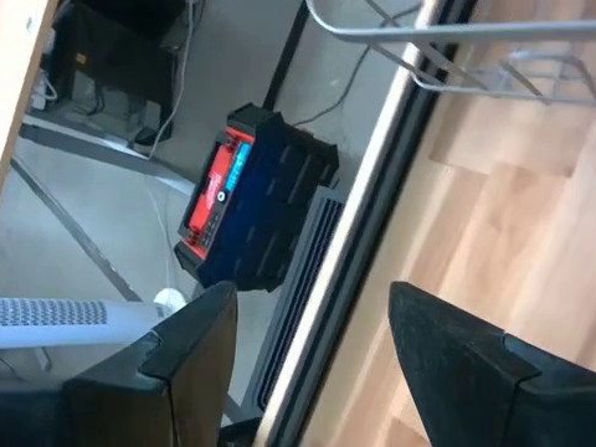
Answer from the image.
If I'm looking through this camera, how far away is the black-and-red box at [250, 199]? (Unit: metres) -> Roughly 1.14 metres from the viewpoint.
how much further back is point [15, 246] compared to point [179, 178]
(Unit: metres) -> 1.36 metres behind.
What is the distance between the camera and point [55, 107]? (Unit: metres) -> Roughly 1.70 metres from the viewpoint.
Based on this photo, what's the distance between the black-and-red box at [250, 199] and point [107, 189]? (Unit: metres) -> That's roughly 1.58 metres.
